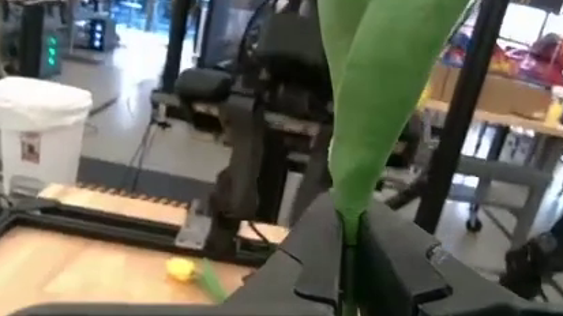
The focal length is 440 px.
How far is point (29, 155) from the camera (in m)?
2.46
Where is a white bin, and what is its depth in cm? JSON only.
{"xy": [41, 109], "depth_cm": 235.0}
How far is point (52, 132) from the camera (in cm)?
243.3
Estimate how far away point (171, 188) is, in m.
3.01
